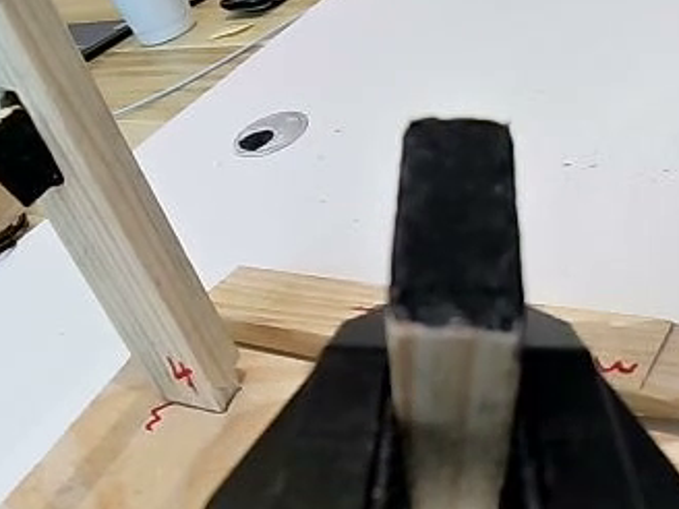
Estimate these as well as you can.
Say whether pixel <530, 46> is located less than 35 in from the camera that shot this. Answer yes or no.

yes

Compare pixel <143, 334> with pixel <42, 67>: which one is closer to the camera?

pixel <42, 67>

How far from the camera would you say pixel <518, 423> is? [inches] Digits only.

2.6

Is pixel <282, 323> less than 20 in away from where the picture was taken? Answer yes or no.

yes

